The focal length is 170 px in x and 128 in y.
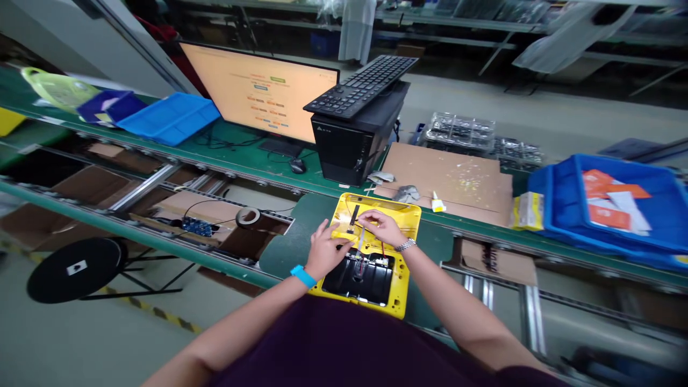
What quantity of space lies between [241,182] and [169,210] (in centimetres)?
66.8

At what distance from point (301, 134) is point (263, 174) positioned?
0.906ft

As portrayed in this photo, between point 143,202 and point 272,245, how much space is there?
46.69 inches

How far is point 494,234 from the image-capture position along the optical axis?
630mm

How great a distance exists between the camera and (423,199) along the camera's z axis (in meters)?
0.664

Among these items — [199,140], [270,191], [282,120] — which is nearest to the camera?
[282,120]

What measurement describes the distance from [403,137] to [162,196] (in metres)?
2.224

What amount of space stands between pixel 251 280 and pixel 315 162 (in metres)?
0.620

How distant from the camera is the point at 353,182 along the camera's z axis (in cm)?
63.1

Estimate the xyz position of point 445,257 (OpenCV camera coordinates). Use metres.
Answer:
(0.353, 0.284, 0.572)

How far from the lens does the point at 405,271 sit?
1.405ft

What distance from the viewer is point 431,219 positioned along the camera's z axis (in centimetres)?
64.3

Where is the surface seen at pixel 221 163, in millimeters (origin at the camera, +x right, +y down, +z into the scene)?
(-546, -190, 765)

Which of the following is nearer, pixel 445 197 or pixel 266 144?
pixel 445 197

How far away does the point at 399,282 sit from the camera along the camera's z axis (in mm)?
415

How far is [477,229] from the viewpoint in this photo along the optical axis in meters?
0.635

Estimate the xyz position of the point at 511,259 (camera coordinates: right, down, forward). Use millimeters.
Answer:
(1029, 517, 1012)

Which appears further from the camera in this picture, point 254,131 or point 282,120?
point 254,131

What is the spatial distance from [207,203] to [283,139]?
74.2 centimetres

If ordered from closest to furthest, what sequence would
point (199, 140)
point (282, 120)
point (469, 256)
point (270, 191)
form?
point (282, 120)
point (469, 256)
point (199, 140)
point (270, 191)

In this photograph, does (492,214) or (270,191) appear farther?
(270,191)

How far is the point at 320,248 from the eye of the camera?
38.6 cm

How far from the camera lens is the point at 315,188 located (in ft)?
2.319
